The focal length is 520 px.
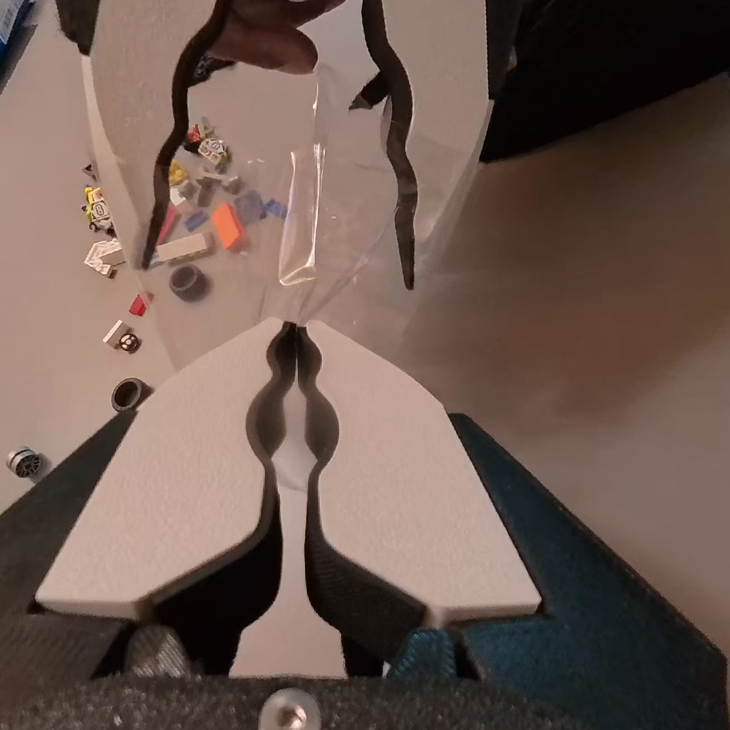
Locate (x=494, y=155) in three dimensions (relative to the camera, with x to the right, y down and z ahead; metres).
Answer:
(0.066, -0.113, 0.291)

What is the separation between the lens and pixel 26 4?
53.1cm

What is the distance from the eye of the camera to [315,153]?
15.6cm

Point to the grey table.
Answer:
[585,349]

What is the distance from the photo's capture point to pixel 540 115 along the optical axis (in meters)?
0.280

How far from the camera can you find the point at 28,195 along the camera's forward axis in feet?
1.264

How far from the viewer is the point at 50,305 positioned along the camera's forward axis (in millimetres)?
323

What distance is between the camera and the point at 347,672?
199 mm

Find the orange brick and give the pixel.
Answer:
[229,230]

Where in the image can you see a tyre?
[128,395]

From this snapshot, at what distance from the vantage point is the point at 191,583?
63mm

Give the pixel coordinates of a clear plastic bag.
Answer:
[300,215]

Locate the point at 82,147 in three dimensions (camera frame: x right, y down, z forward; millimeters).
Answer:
(-232, -177, 395)

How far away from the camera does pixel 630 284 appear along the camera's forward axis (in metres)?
0.246
